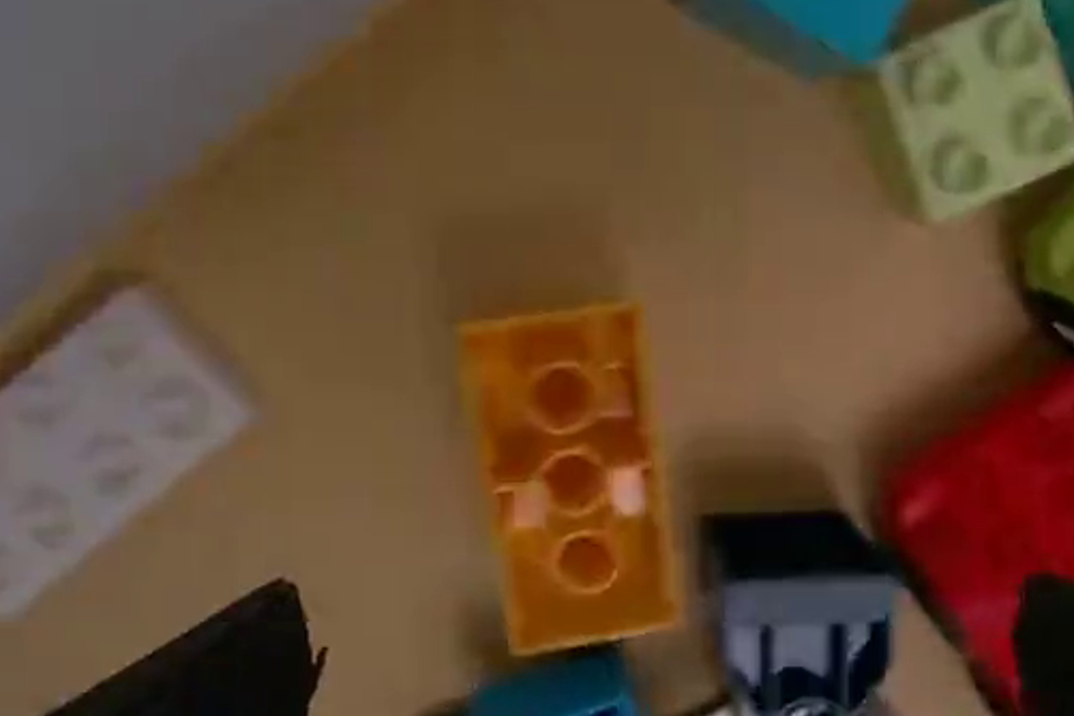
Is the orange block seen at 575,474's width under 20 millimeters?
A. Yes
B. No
B
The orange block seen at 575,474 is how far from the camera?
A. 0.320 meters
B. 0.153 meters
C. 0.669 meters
B
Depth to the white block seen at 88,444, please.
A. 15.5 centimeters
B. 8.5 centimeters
A
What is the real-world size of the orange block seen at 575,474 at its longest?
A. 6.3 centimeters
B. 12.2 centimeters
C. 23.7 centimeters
A
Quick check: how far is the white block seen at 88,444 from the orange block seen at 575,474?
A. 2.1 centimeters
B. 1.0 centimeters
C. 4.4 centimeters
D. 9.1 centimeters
D
